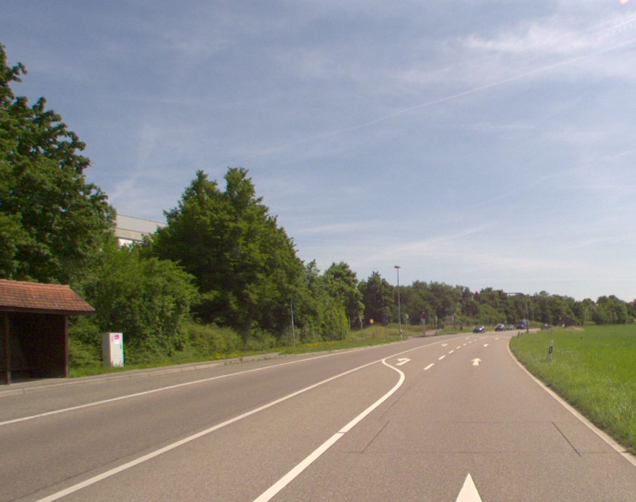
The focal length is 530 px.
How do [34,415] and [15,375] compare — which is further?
[15,375]

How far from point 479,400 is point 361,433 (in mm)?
3892

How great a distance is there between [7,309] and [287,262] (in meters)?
26.0

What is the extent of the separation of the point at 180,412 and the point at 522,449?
672 centimetres

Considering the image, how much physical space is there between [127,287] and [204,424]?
18.2 metres

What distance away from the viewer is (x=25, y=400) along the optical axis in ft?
45.0

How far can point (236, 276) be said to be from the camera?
37.2m

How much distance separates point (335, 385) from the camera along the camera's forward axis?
14.1 metres

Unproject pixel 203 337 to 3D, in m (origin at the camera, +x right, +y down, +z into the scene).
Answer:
(-6.11, 4.96, 32.14)

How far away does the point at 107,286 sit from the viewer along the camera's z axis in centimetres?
2514

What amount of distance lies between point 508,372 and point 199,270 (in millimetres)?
26747

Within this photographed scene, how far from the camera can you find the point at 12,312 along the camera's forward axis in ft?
57.2

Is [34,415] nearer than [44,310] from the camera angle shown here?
Yes

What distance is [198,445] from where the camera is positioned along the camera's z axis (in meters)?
7.39

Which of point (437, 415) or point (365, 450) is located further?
point (437, 415)

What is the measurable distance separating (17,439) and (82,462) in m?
2.26

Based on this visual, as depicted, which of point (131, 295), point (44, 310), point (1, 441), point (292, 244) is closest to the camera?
point (1, 441)

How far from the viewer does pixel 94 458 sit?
6.78 m

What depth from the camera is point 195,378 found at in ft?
60.5

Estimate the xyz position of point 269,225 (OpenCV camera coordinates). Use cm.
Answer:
(-314, -173, 4307)

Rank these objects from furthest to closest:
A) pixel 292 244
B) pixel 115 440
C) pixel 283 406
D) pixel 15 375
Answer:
1. pixel 292 244
2. pixel 15 375
3. pixel 283 406
4. pixel 115 440

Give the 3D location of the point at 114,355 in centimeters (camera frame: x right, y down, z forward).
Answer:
(-776, 427, 2348)

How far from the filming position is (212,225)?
123ft
